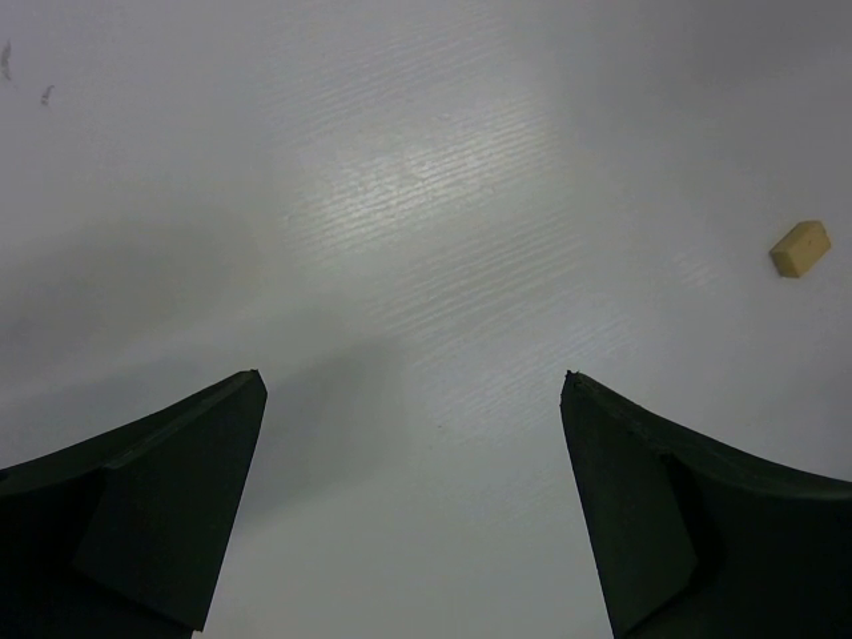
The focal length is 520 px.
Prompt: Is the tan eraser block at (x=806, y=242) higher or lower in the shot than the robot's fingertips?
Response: Higher.

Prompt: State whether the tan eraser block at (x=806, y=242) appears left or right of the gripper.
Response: Right.

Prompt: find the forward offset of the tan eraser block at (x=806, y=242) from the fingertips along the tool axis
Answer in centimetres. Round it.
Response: 16 centimetres.

